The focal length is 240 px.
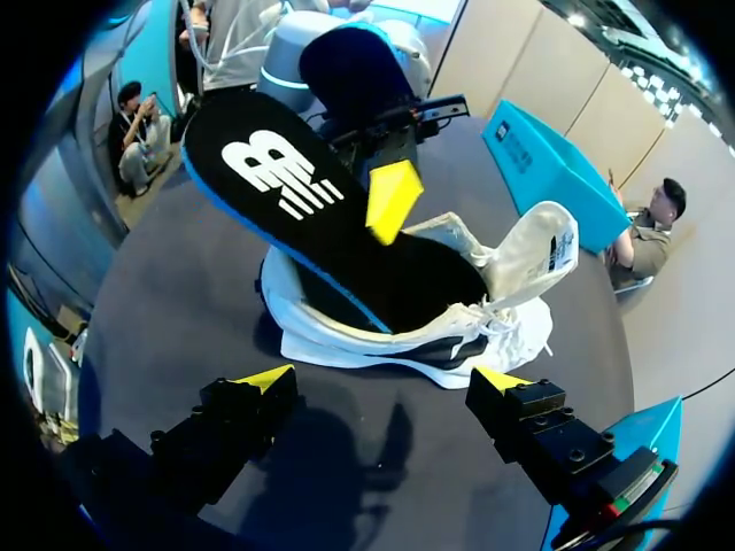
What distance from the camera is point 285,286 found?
0.129 metres

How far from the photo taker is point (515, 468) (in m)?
0.180

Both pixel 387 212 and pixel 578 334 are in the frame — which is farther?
pixel 578 334

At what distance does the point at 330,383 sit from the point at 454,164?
43.8 cm

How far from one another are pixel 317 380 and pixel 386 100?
0.759 ft

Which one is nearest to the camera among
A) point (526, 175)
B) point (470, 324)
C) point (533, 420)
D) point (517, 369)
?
point (533, 420)

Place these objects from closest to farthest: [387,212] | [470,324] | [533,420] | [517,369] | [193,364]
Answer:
[533,420], [387,212], [470,324], [193,364], [517,369]

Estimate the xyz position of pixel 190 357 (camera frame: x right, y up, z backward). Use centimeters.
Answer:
(-18.5, -7.2, -16.8)

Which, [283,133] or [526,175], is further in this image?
[526,175]

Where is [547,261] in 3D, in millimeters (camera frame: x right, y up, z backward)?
(108, 14, -133)

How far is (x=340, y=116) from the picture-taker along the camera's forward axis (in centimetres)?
15.0

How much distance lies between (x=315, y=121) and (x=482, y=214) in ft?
1.249

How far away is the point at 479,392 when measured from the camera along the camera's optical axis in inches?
3.62

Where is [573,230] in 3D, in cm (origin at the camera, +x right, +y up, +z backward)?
(11.4, 3.1, -11.0)

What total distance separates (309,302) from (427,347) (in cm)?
8.7

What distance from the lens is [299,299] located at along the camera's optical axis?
13.1cm

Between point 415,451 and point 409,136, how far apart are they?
0.249 m

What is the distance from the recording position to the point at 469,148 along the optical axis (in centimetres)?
49.4

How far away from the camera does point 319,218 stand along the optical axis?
0.092 meters

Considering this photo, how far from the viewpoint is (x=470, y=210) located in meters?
0.361

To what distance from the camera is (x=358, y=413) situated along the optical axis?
0.188 metres

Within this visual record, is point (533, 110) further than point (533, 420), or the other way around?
point (533, 110)

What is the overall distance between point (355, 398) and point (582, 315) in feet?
1.316
